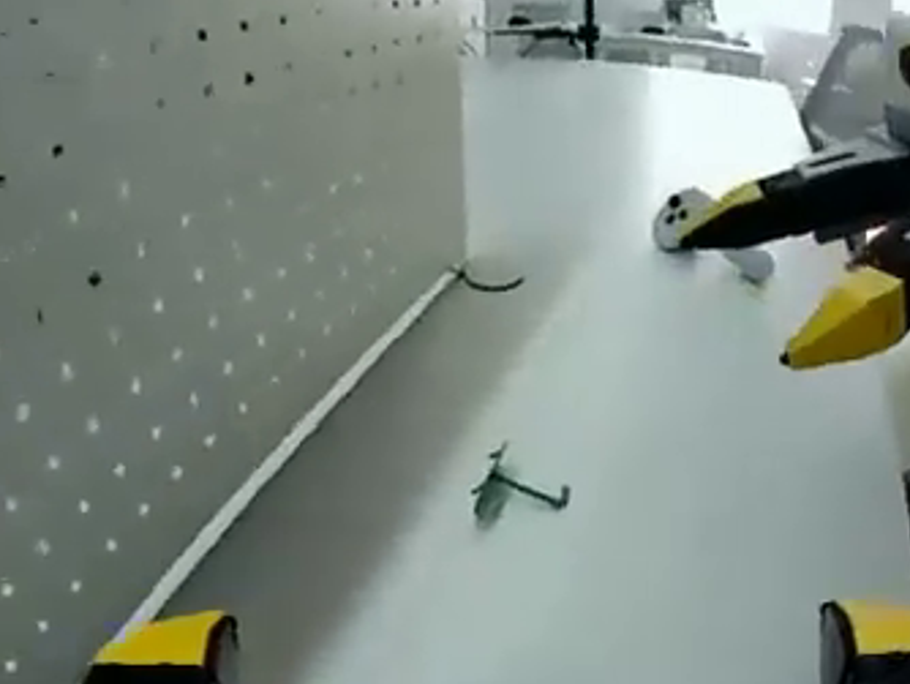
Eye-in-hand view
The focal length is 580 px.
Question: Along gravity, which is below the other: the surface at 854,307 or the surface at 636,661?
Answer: surface at 636,661

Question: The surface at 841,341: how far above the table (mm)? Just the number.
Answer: 133

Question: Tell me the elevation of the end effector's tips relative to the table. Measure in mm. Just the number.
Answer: 120

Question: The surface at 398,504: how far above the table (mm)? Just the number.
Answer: 0

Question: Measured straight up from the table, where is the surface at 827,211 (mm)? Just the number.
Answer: 143

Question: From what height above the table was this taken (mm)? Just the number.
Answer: 234

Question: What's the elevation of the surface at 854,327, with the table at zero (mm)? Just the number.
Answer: 138

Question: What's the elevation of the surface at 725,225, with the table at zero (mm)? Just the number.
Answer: 130

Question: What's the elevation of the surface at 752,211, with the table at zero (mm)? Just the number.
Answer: 139

